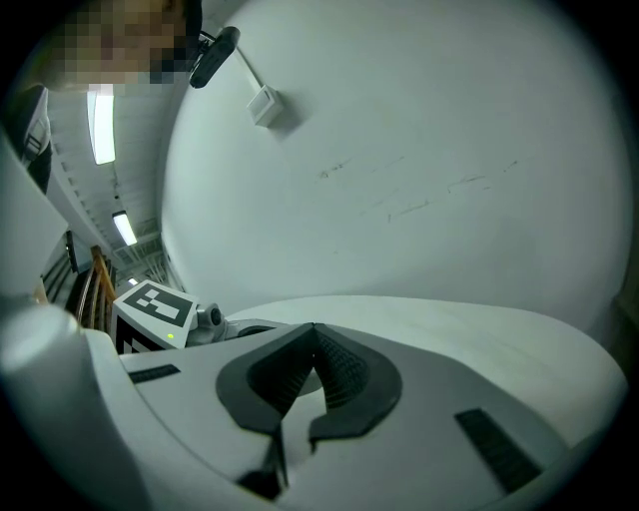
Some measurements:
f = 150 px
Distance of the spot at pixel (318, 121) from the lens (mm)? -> 297 millimetres.
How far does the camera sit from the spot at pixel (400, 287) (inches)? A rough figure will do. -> 13 inches.
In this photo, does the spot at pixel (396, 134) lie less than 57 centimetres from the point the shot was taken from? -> Yes.
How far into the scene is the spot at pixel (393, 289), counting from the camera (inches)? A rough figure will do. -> 14 inches.
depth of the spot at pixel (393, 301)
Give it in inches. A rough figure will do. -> 12 inches.
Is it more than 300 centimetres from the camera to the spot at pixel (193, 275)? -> No.
